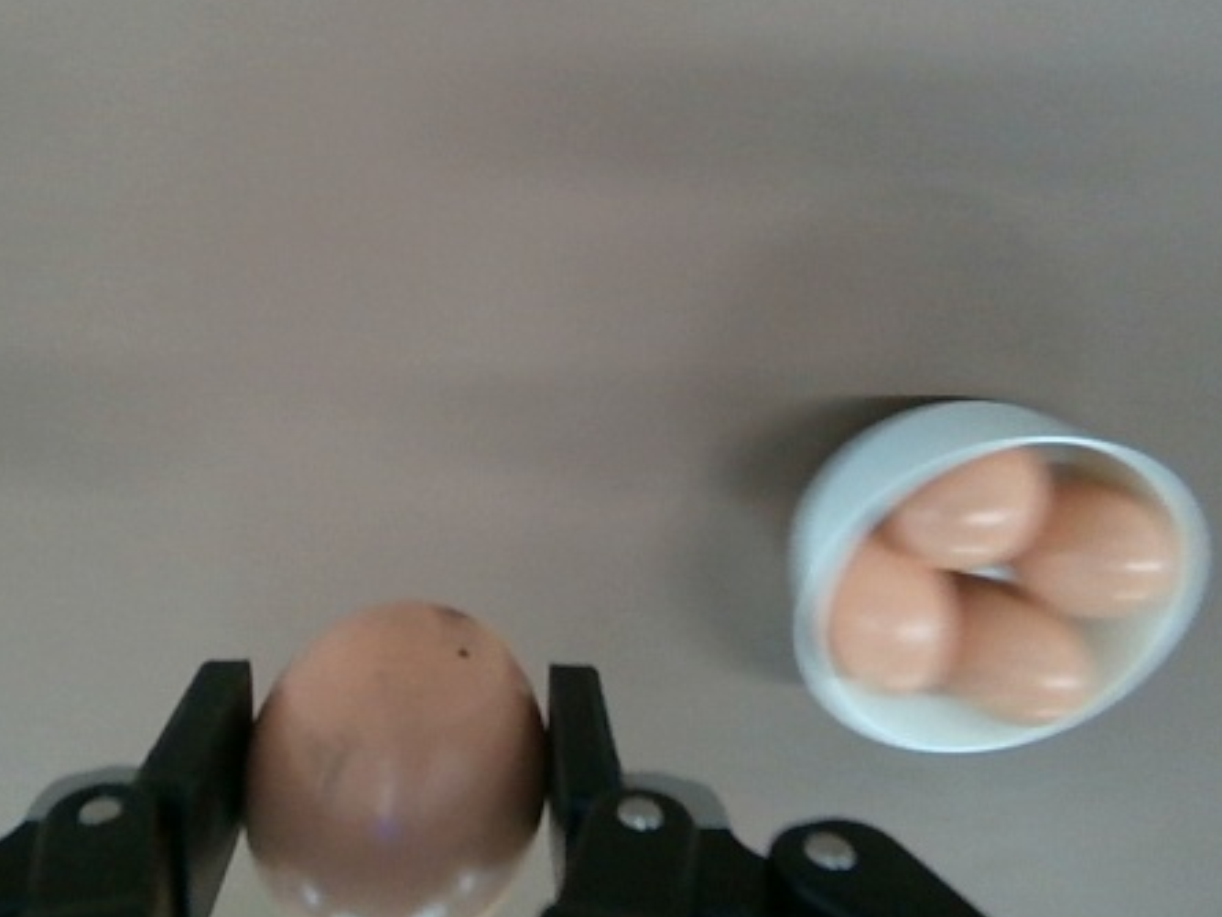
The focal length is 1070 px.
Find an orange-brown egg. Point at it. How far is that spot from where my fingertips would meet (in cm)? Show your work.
Where the fingertips would meet: at (403, 723), depth ~ 16.4 cm
Orange-brown egg: at (1105, 553), depth ~ 31.0 cm
Forward = object depth - fingertip depth = 31.0 - 16.4 = 14.6 cm
Right of the fingertips ~ 19.7 cm
Down from the fingertips ~ 0.4 cm
Total distance = sqrt(forward**2 + right**2 + down**2) = sqrt(14.6**2 + 19.7**2 + 0.4**2) = 24.5 cm
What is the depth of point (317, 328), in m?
0.315
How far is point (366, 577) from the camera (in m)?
0.351
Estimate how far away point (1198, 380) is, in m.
0.335
